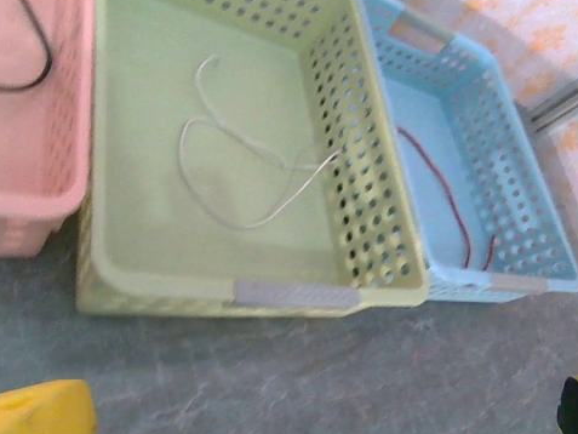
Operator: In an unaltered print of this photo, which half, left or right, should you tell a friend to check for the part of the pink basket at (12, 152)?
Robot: left
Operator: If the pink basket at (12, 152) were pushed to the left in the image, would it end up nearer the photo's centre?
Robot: no
